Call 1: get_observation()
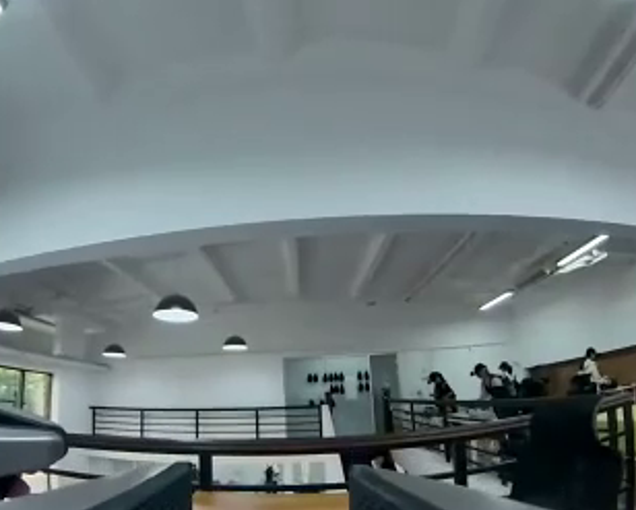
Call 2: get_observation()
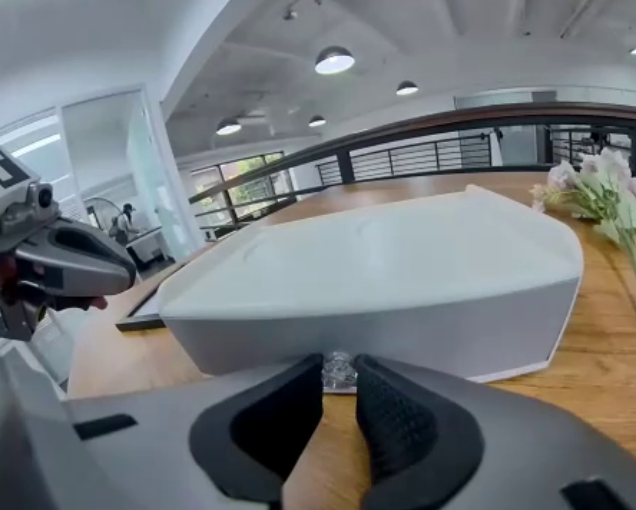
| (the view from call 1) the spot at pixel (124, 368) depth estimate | 18.5 feet |
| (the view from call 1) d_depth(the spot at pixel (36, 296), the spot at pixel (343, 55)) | 5.6 feet |
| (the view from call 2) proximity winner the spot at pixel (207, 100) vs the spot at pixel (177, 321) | the spot at pixel (177, 321) |
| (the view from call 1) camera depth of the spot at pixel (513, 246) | 14.9 feet |
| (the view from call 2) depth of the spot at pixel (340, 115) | 17.1 feet |
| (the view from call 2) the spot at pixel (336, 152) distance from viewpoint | 3.3 feet |
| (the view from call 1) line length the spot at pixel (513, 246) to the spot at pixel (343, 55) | 12.3 feet |
